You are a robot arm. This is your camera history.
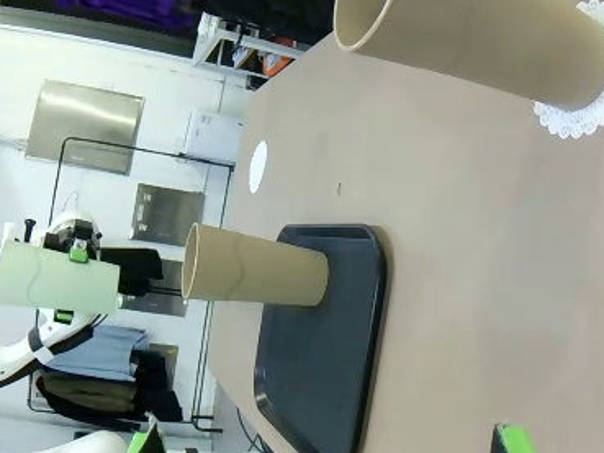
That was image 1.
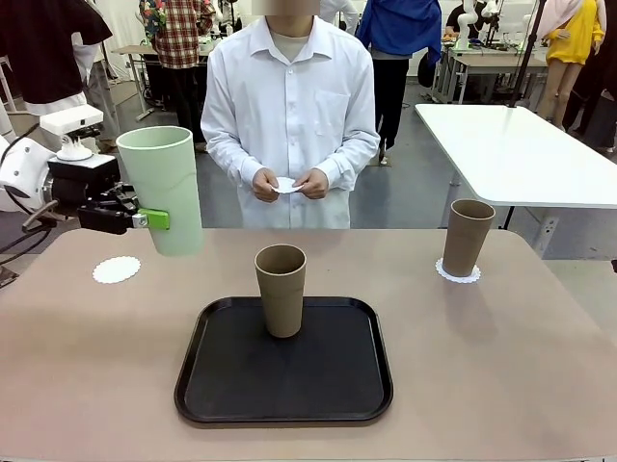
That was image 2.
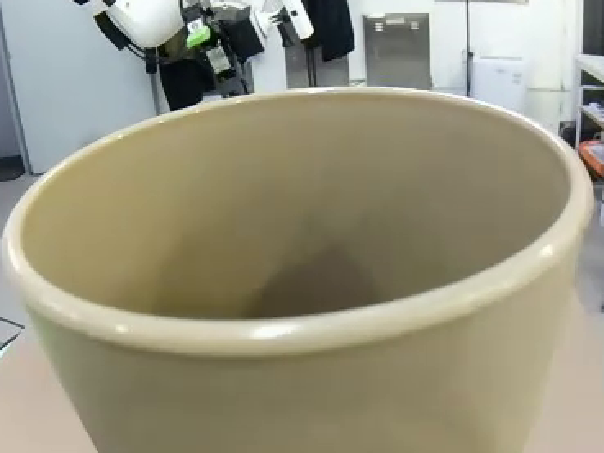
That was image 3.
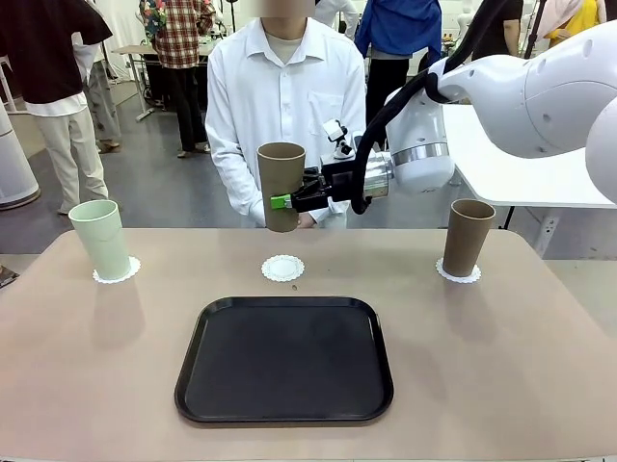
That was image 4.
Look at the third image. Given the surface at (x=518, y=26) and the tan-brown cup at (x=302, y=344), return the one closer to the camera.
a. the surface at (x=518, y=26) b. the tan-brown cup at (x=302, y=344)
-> b
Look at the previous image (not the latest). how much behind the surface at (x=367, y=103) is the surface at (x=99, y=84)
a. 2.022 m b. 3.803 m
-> b
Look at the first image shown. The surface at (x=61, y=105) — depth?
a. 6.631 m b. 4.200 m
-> b
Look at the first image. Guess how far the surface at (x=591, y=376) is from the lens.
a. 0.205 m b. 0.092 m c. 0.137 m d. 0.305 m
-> d
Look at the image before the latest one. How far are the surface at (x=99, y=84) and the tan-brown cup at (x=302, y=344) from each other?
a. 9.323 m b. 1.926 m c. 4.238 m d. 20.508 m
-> c
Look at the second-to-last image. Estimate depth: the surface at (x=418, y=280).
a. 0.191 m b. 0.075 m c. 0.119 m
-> c
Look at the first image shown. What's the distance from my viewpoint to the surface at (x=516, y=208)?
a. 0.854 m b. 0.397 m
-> b
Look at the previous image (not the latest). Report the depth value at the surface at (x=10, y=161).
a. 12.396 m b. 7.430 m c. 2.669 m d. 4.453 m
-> d
